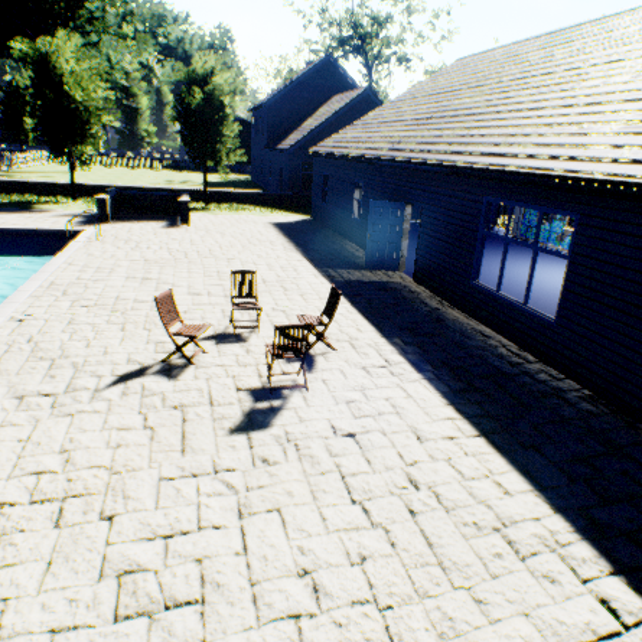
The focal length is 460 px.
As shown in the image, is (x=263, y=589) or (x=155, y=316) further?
(x=155, y=316)

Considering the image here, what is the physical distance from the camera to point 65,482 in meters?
5.20

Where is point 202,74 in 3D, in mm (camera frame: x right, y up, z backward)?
(-6040, 12860, -24238)

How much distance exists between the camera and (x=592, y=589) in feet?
13.2

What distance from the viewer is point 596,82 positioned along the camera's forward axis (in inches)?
369

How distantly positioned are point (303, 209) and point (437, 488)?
81.1 ft

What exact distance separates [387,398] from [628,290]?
406cm

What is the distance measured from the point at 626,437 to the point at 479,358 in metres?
2.88

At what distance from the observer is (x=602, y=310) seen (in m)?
7.17

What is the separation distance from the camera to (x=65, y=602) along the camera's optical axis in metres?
3.91

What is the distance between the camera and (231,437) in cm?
602

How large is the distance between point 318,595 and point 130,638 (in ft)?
4.66

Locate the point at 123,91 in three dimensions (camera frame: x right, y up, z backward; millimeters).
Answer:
(-31440, 37103, -76418)

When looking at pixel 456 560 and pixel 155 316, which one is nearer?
pixel 456 560

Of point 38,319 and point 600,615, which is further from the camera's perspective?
point 38,319

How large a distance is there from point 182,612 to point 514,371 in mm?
6486

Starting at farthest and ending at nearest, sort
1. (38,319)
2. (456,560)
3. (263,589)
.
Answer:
1. (38,319)
2. (456,560)
3. (263,589)

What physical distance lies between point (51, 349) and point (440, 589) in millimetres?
7226

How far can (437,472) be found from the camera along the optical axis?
548 centimetres

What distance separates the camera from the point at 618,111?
26.0 feet

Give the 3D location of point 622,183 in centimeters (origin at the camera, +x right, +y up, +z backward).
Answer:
(451, 205, -644)

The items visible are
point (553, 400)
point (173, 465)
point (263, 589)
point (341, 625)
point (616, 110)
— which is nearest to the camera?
point (341, 625)

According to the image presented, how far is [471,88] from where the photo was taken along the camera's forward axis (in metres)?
14.9
